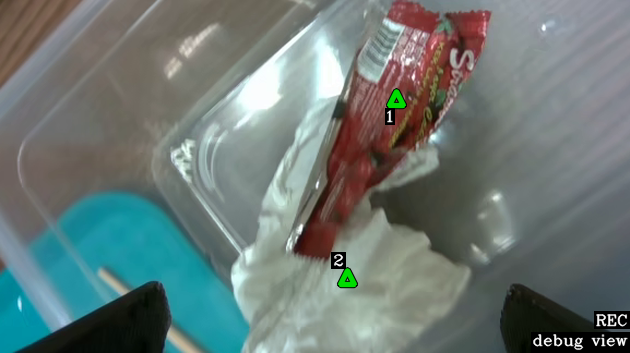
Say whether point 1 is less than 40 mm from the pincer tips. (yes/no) no
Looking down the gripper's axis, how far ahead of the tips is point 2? 56 mm
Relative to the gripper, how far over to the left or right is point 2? 6 mm right
